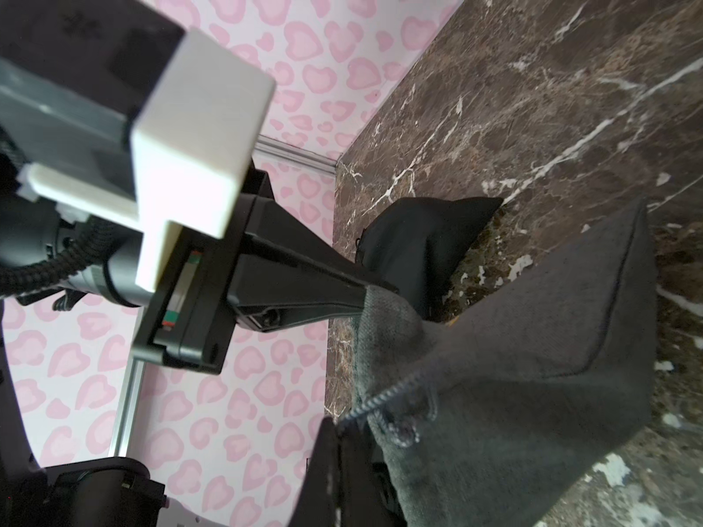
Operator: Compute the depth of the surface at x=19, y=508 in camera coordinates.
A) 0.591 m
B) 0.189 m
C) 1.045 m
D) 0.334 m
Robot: B)
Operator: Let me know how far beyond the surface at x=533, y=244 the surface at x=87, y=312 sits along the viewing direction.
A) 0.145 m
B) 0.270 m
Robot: B)
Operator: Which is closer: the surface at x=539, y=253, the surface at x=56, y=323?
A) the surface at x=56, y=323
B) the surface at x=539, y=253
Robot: B)
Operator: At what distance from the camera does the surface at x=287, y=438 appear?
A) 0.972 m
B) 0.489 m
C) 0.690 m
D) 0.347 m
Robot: C)
